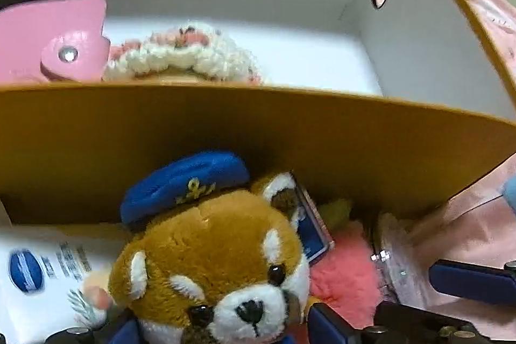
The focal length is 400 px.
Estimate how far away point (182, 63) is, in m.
0.171
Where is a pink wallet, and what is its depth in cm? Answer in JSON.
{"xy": [39, 40], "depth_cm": 18.1}
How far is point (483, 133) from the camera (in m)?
0.159
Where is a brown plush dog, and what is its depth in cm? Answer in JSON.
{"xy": [215, 276], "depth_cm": 12.4}
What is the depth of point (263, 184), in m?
0.149
